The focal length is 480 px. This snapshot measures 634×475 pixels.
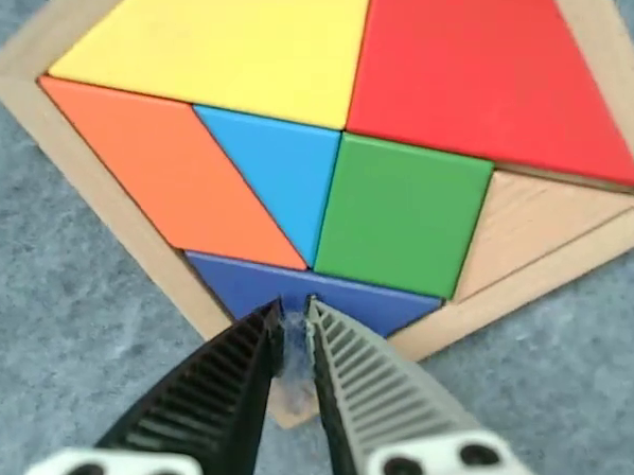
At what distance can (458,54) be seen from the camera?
102mm

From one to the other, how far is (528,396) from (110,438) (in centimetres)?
11.2

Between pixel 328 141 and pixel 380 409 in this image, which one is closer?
pixel 380 409

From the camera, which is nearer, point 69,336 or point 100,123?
point 100,123

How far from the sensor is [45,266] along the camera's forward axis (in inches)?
5.31

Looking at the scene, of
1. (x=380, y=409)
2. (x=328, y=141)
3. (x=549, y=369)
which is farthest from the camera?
(x=549, y=369)

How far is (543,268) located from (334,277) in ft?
0.167

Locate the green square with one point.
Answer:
[401,217]

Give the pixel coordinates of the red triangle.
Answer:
(480, 73)

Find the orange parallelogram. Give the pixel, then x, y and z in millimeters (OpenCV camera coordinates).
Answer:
(173, 180), at (-35, -14, 115)

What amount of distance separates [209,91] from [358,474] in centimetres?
8.3

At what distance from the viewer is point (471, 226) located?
0.115m

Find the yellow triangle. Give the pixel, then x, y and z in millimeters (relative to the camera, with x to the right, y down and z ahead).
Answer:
(226,51), at (-20, -40, 105)

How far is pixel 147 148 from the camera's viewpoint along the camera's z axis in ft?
0.371

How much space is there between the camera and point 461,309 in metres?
0.122

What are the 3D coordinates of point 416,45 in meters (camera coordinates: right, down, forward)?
(0.021, -0.040, 0.102)

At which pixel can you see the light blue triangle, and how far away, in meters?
(279,168), 0.113 meters

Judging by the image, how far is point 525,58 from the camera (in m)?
0.102

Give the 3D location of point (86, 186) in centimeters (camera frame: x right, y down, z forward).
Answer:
(-5.6, -1.3, 11.7)

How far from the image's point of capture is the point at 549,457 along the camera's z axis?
0.145m

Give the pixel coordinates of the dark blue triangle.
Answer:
(320, 295)

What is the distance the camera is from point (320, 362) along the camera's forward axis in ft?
0.359

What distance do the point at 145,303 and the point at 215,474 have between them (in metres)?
0.072
